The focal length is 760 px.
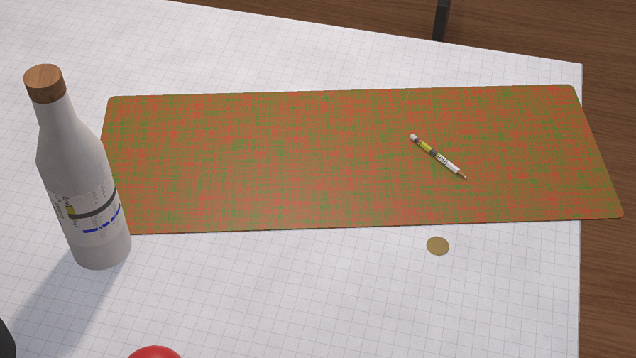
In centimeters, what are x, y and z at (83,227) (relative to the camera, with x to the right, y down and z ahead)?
(-21.9, 4.5, 70.7)

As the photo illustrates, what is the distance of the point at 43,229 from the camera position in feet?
2.614

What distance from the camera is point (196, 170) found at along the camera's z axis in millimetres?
850

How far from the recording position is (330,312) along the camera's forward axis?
0.733m

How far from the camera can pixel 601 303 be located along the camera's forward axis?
183.7cm

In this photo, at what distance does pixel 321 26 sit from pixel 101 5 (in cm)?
31.1

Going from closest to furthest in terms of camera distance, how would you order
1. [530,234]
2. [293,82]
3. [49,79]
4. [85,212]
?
[49,79], [85,212], [530,234], [293,82]

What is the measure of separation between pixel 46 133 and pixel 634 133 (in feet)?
6.445

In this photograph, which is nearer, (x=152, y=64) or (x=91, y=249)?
(x=91, y=249)

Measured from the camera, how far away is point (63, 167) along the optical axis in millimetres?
651

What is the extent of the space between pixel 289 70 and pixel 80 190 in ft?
1.227

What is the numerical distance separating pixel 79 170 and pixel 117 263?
0.471ft

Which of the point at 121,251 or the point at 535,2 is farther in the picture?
the point at 535,2

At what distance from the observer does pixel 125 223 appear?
75.5 cm

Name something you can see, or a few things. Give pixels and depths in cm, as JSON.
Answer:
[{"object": "pencil", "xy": [436, 155], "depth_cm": 85.8}, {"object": "bottle", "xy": [76, 175], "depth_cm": 65.7}, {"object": "coin", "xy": [437, 246], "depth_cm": 78.3}]

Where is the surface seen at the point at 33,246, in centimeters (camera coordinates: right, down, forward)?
(-29.4, 6.9, 78.2)

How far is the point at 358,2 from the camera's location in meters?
2.633

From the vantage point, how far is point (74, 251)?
0.745 meters
